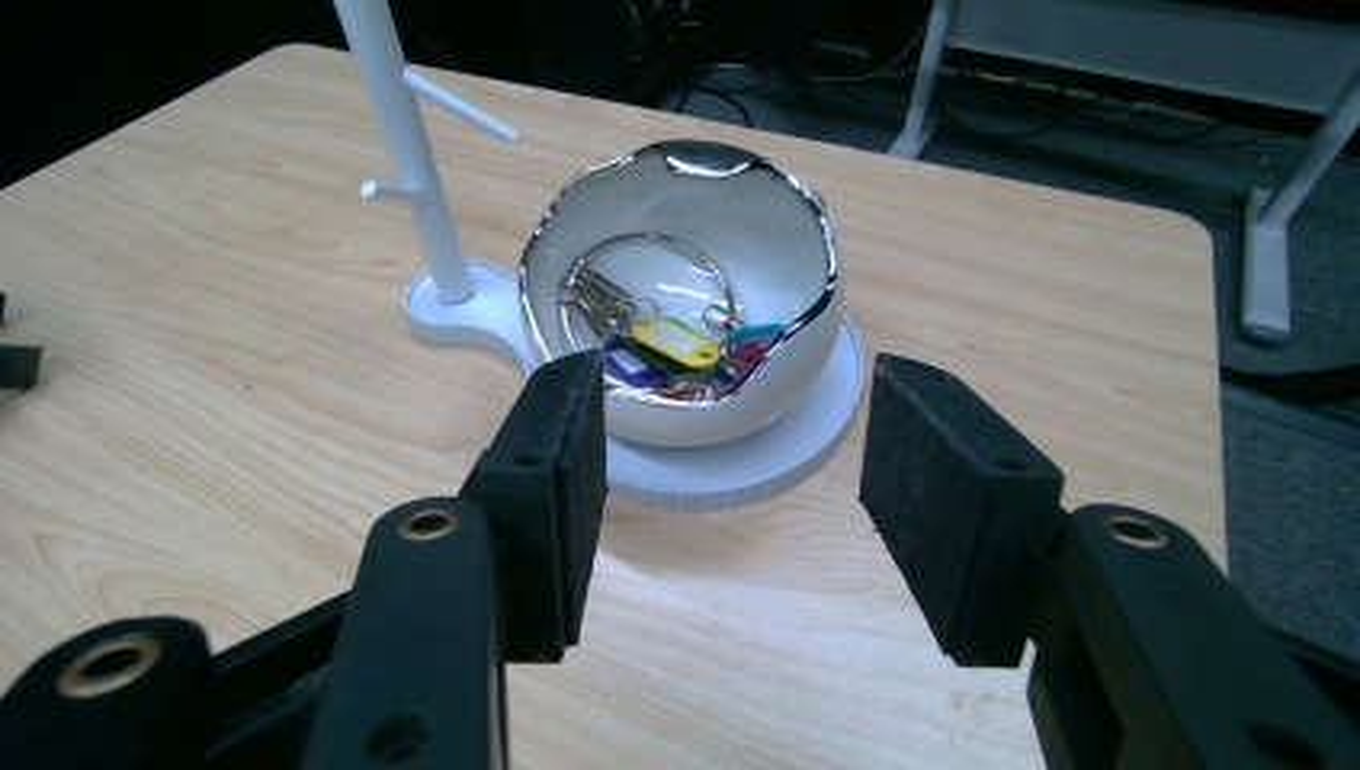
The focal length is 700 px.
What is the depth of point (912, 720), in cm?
25.0
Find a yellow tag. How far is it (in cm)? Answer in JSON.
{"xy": [662, 335], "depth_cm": 33.0}
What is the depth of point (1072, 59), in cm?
141.3
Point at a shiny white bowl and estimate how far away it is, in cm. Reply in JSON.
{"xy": [688, 219], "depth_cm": 34.1}
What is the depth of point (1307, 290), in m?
1.32
